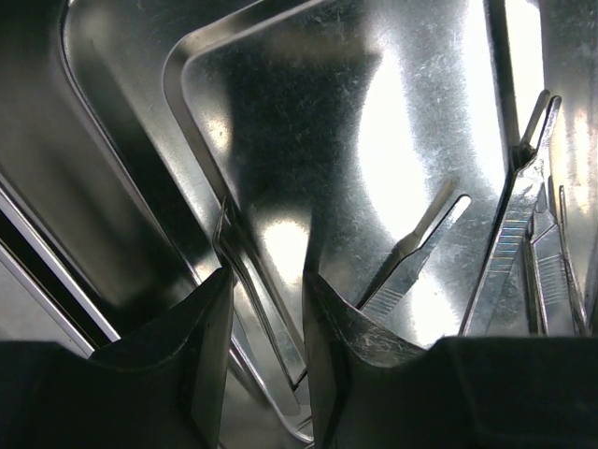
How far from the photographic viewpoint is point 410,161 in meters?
0.129

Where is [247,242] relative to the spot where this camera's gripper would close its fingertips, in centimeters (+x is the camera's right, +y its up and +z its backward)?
(-0.7, 1.2, 0.3)

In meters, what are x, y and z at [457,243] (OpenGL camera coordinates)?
(0.055, -0.007, -0.145)

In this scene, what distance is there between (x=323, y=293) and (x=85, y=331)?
0.222 feet

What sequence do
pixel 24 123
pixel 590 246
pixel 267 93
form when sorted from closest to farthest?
pixel 24 123, pixel 267 93, pixel 590 246

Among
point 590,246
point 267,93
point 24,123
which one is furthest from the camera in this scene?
point 590,246

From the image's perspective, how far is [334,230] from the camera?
5.62 inches

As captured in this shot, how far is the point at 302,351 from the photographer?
17.4cm

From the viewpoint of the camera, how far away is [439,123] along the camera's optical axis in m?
0.123

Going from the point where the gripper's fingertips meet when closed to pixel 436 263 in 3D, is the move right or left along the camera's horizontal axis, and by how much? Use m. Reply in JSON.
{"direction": "right", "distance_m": 0.062}

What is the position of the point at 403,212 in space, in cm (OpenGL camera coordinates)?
(3.5, 0.4, -13.9)

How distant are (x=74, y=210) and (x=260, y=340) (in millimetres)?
95

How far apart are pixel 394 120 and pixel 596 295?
105 millimetres

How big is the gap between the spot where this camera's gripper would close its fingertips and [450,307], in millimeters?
73

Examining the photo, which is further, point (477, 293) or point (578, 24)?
point (477, 293)

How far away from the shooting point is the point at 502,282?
152mm

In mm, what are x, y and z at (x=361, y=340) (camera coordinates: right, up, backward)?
(12, -23, -80)

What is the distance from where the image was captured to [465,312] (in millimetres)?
161

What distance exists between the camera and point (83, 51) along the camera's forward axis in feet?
0.368

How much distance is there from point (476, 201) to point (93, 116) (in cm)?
12.6

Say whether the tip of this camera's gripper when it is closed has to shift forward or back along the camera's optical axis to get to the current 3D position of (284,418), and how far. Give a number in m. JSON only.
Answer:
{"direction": "forward", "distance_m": 0.050}

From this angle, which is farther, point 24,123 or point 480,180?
point 480,180

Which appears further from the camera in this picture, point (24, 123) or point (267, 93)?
point (267, 93)

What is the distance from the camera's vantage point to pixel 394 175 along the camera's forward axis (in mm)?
132

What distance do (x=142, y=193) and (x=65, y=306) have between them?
4.6 centimetres

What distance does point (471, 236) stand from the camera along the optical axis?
0.143 m
